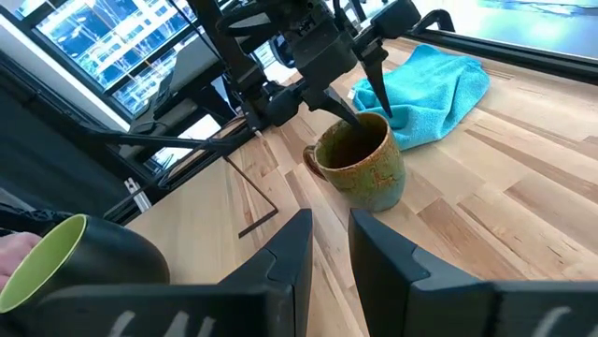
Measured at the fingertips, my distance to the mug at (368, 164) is 9.5 inches.
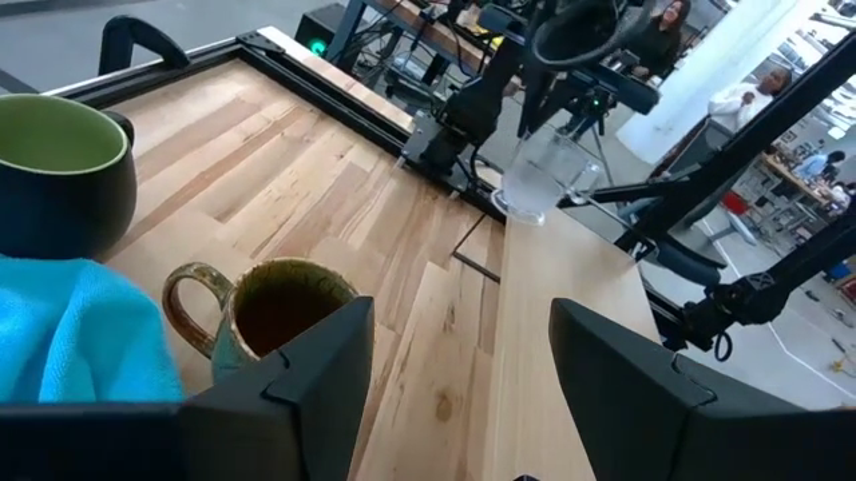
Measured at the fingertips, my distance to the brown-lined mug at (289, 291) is 10.0 inches.
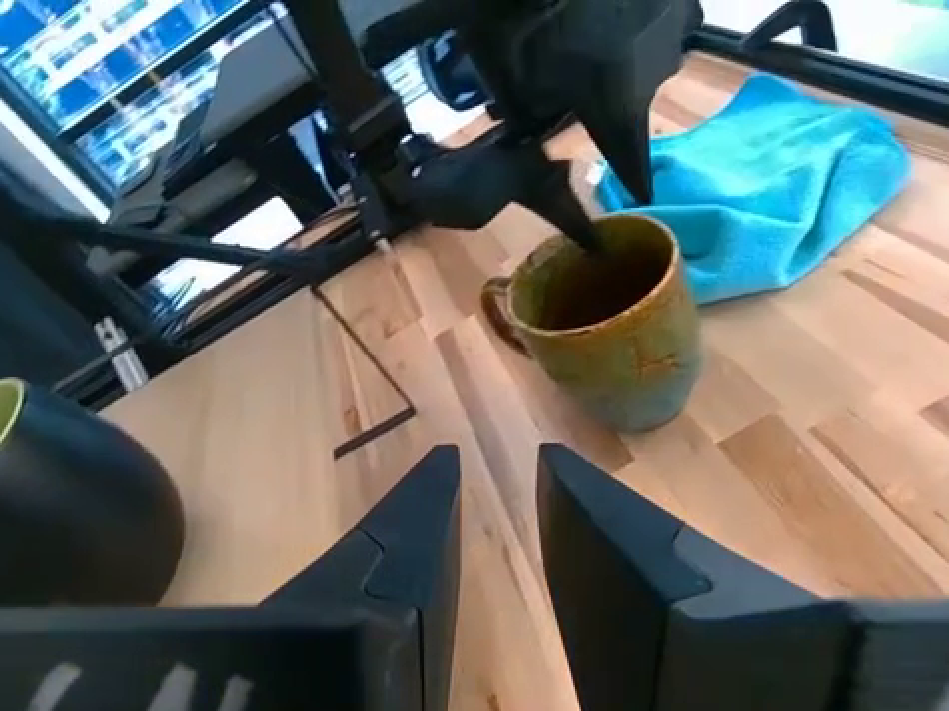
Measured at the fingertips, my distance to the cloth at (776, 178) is 17.7 inches.
